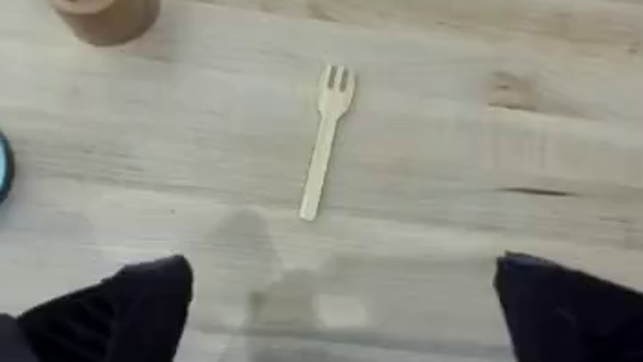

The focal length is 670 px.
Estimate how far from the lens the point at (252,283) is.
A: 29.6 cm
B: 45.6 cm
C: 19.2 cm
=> B: 45.6 cm
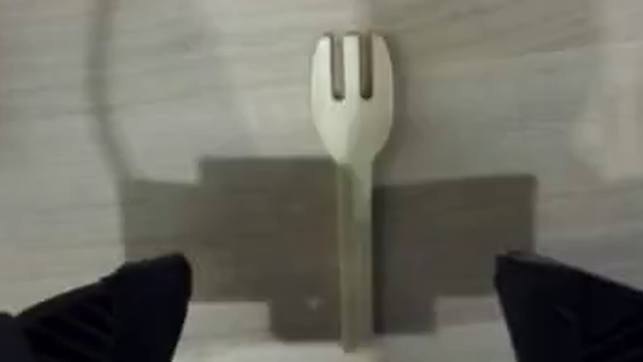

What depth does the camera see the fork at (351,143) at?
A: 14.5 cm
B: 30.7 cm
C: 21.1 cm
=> C: 21.1 cm
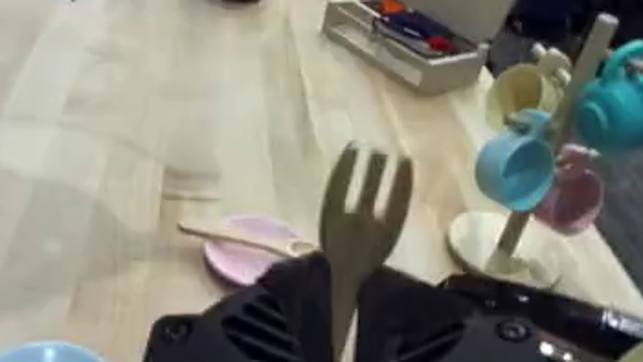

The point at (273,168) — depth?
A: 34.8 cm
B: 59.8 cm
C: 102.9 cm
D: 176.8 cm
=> B: 59.8 cm
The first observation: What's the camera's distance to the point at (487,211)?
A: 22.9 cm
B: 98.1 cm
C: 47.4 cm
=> C: 47.4 cm
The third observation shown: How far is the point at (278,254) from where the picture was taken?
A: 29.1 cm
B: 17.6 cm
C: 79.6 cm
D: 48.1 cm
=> D: 48.1 cm
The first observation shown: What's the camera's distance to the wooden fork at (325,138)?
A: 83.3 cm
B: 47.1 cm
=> B: 47.1 cm
